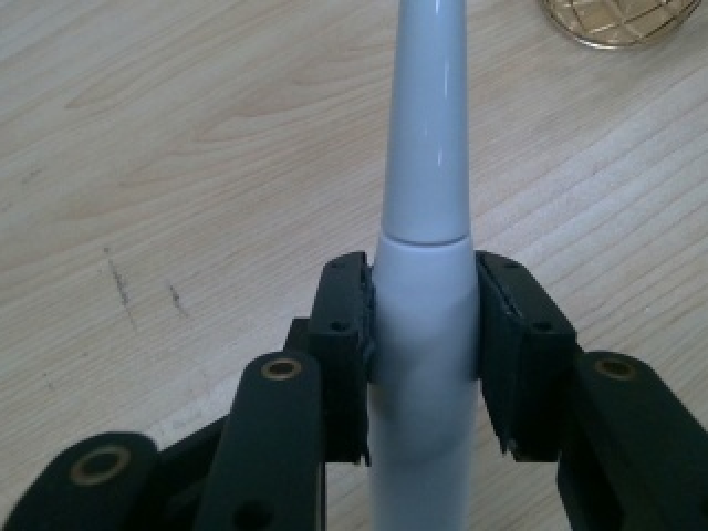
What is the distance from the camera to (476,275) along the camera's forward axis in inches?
3.84

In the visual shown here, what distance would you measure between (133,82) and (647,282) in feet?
0.818

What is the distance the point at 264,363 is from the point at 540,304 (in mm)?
47

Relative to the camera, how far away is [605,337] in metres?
0.179

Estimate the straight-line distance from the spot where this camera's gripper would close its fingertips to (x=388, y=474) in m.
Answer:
0.044

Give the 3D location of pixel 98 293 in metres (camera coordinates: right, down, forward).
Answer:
(-0.111, 0.012, 0.213)

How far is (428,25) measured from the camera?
77 millimetres

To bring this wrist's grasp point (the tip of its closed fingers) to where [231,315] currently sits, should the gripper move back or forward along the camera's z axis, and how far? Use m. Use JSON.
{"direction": "forward", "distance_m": 0.089}

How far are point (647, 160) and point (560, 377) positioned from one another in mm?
161

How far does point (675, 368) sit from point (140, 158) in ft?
0.797

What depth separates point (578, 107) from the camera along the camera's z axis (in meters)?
0.204

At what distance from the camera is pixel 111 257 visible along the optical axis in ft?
0.711

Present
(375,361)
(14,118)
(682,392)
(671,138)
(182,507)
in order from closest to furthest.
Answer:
(182,507)
(375,361)
(682,392)
(671,138)
(14,118)

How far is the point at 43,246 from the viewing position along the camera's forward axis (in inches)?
8.77

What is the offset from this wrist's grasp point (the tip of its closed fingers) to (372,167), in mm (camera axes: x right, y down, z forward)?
(-6, -51, 98)

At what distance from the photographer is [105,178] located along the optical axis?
0.228 meters

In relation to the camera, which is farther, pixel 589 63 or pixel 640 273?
pixel 589 63

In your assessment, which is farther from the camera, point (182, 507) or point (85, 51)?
point (85, 51)

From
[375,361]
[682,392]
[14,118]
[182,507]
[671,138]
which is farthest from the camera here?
[14,118]

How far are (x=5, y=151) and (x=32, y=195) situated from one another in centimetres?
3.0

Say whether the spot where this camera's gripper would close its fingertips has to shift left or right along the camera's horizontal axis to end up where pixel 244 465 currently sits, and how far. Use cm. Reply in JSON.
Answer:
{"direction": "left", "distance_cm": 2.6}

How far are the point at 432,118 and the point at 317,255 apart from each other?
128 mm

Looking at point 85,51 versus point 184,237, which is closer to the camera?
point 184,237

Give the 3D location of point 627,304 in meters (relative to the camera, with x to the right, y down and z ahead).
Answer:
(0.106, 0.015, 0.181)

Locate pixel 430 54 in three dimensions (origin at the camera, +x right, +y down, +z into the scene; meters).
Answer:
(0.013, -0.035, 0.078)

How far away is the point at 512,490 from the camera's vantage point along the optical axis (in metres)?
0.170

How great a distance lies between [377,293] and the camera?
93mm
